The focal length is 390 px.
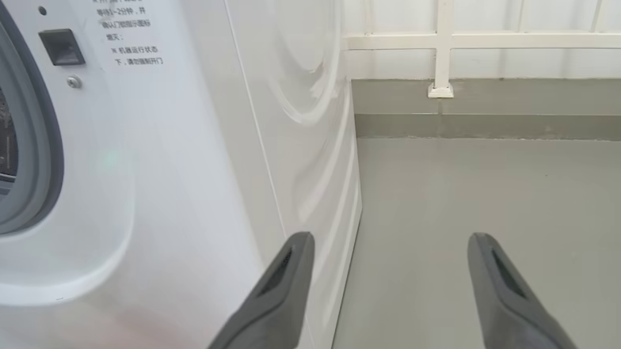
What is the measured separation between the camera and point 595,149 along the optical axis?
968 mm

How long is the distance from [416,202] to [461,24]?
63.6cm

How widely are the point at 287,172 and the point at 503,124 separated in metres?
0.874

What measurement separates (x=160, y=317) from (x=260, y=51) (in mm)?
282

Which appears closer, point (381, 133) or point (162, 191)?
point (162, 191)

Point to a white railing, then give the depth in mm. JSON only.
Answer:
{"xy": [584, 41], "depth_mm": 1015}

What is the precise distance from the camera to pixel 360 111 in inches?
45.50

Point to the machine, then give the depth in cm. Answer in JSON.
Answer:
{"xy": [205, 134], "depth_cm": 27.6}

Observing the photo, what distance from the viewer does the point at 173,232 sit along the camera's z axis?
1.102ft

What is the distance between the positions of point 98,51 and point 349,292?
54.4cm

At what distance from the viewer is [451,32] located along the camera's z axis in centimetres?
108.9

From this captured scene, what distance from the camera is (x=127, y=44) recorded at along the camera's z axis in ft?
0.836

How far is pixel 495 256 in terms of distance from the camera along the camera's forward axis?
0.304 ft

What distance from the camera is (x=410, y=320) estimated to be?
0.615 metres

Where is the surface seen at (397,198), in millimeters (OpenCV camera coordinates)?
(205, 57, 907)

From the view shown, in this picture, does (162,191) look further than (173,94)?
Yes

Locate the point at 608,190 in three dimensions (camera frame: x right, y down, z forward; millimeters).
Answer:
(697, 32, 808)

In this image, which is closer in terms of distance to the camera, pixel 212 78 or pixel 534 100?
pixel 212 78

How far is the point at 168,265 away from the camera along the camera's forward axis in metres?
0.362
